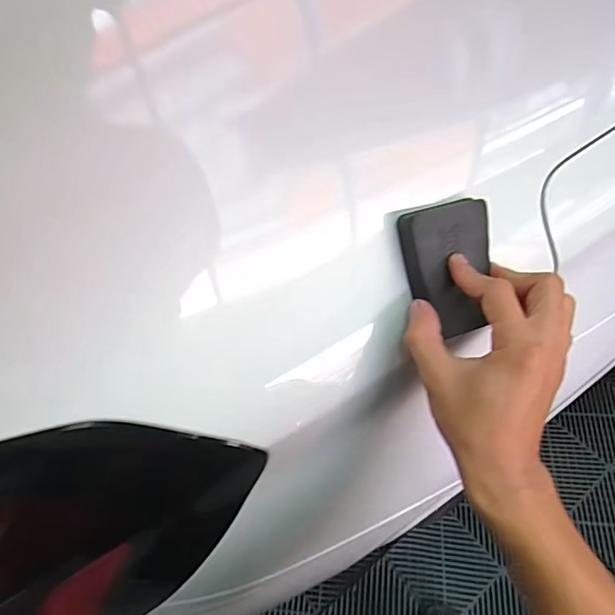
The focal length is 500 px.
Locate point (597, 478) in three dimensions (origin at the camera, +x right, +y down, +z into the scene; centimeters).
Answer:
(72.2, 42.5, 125.2)

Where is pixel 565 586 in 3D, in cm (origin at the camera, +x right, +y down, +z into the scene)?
(13.7, 14.8, 26.7)

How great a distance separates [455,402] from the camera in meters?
0.29

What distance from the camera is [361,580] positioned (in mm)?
1147

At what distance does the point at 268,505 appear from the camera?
15.06 inches

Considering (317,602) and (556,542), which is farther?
(317,602)

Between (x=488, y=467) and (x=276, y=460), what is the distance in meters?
0.14

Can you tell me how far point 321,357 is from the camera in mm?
401

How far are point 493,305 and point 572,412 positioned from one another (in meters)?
1.21

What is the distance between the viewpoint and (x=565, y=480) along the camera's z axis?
4.210ft

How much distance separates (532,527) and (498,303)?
0.12 m

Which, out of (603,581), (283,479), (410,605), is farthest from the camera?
(410,605)

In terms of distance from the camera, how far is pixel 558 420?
4.348ft

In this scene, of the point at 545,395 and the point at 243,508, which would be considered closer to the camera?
the point at 545,395

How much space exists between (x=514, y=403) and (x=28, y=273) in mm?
423

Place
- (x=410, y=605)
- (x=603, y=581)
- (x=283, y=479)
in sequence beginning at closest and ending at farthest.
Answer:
(x=603, y=581)
(x=283, y=479)
(x=410, y=605)

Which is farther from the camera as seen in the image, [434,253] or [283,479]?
[283,479]

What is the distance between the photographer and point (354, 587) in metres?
1.14

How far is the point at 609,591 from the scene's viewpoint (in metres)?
0.27

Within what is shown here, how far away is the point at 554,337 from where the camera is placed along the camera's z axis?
29.2cm

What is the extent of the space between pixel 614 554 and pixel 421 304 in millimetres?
1249

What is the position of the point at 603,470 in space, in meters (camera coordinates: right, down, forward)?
(0.743, 0.409, 1.261)

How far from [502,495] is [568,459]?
1.19 meters
